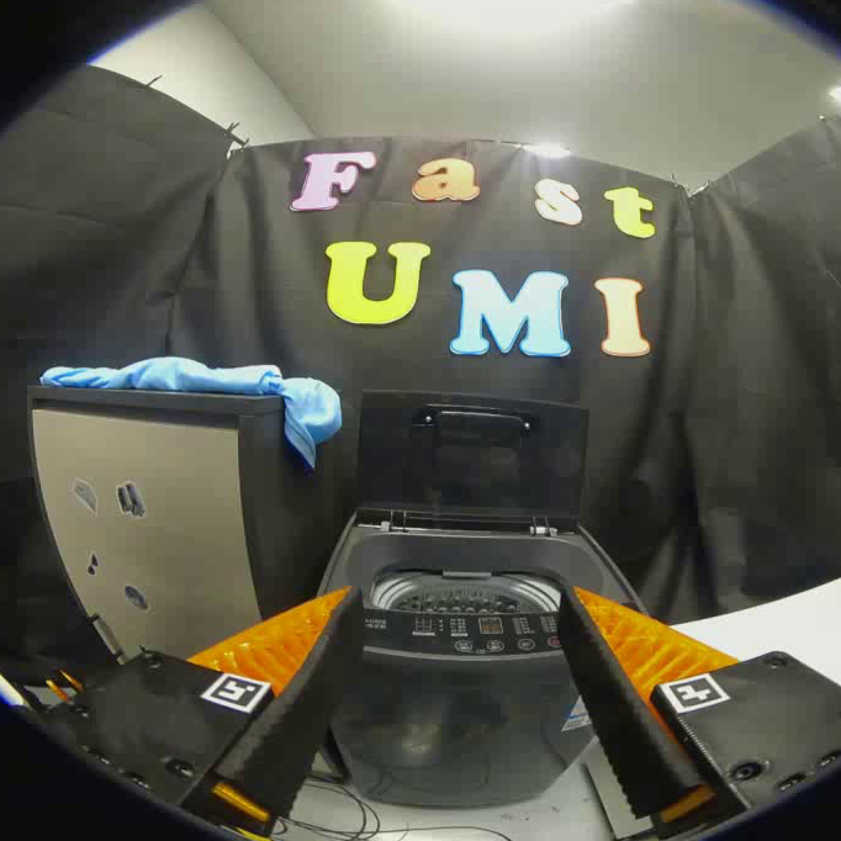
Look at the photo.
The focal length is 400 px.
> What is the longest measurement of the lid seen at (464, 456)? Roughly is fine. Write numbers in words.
Three hundred fifty-two millimetres
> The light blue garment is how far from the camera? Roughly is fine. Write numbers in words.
Three hundred thirty-six millimetres
